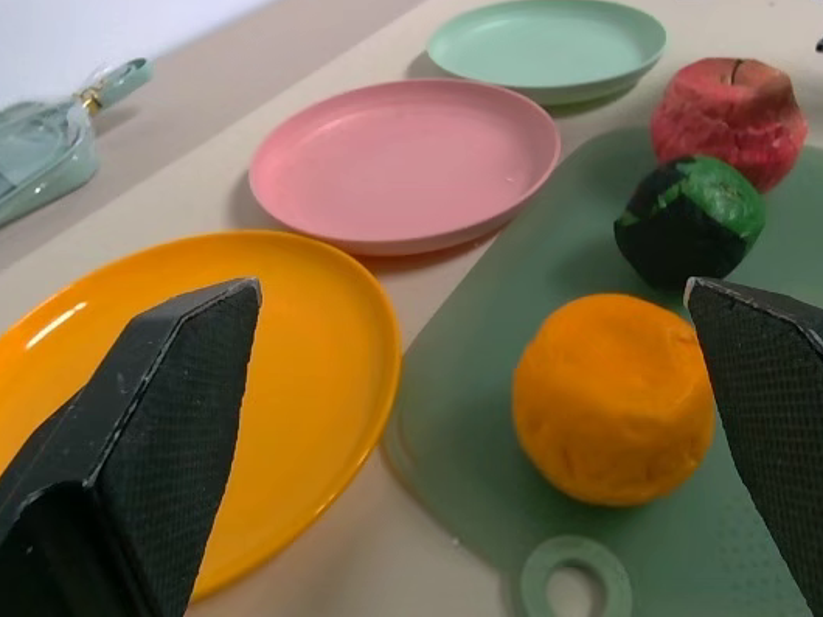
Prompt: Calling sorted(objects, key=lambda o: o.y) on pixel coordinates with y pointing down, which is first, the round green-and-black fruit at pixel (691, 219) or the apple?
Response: the apple

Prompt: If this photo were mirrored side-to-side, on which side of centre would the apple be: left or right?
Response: left

